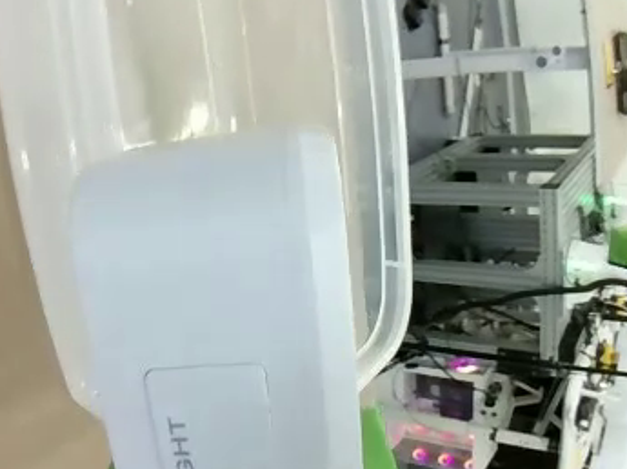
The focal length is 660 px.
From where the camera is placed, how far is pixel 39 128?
0.270m

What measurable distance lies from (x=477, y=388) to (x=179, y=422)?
7.868ft

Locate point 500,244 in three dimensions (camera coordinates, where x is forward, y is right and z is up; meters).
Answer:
(2.554, 0.743, -0.034)

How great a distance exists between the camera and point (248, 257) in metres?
0.100

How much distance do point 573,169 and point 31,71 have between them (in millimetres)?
2049

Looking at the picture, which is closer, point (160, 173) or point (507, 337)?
point (160, 173)

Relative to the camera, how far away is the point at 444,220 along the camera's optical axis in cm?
246.4

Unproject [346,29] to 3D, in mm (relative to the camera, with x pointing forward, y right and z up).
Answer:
(372, 20, 119)

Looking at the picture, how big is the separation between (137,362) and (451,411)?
2507 millimetres

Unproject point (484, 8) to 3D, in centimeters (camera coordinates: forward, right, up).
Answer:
(338.8, 94.3, 122.8)

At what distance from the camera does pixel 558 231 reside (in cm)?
193.5

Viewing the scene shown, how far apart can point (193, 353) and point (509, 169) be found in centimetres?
256.0

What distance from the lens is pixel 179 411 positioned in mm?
104

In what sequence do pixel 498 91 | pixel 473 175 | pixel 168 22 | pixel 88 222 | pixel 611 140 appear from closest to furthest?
pixel 88 222 → pixel 168 22 → pixel 611 140 → pixel 473 175 → pixel 498 91

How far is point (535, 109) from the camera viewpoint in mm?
3599

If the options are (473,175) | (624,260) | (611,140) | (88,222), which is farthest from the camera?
(473,175)

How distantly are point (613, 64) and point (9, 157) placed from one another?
201.5 cm

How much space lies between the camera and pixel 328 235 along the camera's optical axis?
4.00 inches

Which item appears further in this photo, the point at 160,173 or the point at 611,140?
the point at 611,140

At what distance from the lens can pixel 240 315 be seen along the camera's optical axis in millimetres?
101

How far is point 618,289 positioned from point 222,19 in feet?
7.000

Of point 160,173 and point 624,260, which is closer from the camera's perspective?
point 160,173

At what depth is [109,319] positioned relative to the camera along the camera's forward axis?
10.2 centimetres
